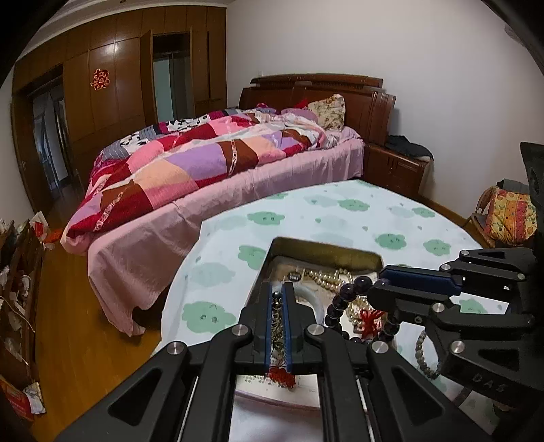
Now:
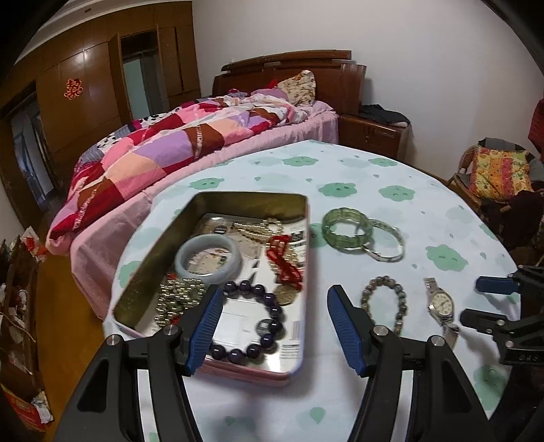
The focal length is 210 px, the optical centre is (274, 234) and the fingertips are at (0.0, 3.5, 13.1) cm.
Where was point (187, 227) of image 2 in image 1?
[263, 272]
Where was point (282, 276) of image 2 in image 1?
[359, 327]
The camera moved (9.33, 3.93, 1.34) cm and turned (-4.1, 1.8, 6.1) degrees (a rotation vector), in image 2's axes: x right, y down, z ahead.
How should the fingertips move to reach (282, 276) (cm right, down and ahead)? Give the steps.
Same point in image 1: (359, 327)
Lens distortion: too large to triangulate
Depth by eye ≈ 19.8 cm
Right of the camera = (x - centre x) · depth / focal length = (282 - 274) · 19.8 / 210 = 0.8 cm
Down from the camera = (y - centre y) · depth / focal length = (276 - 234) · 19.8 / 210 = 4.0 cm
From the fingertips = (right, down, depth) - fingertips = (0.8, 4.0, 19.8) - (0.0, 3.5, 13.1) = (0.8, 0.5, 6.7) cm
Would closing now pinch that exact spot? no
